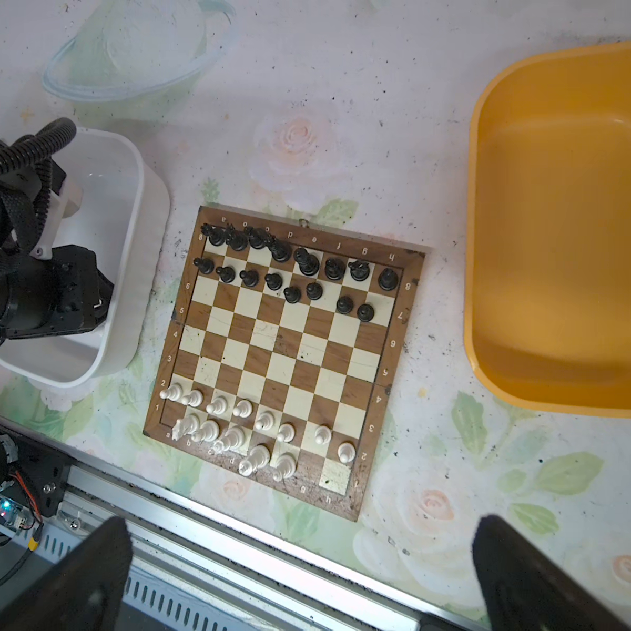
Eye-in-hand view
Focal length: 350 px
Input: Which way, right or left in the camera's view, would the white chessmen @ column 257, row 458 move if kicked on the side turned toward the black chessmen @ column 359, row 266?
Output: left
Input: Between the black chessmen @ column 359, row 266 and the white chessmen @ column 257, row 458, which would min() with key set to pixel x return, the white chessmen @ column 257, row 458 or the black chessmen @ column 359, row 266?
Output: the white chessmen
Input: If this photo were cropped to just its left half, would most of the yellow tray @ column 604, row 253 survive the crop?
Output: no
